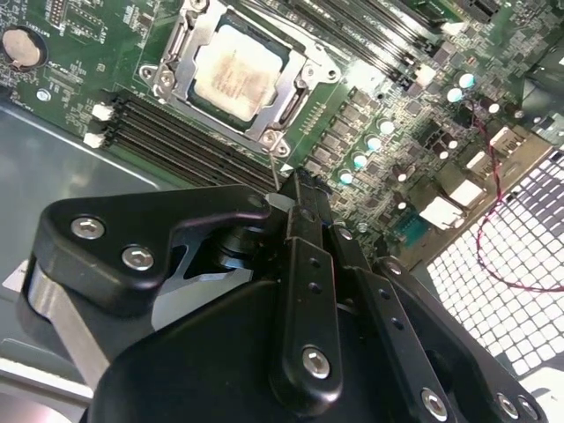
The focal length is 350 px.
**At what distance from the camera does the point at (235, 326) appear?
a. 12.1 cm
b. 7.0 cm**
b

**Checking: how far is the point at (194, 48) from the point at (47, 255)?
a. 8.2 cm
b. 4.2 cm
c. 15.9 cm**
c

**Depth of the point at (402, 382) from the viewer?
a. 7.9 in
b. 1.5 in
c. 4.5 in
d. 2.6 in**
d

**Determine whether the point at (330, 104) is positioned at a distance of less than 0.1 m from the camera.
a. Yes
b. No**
b

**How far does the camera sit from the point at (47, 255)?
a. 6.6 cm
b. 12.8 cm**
a

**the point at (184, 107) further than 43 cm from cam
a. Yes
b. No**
b

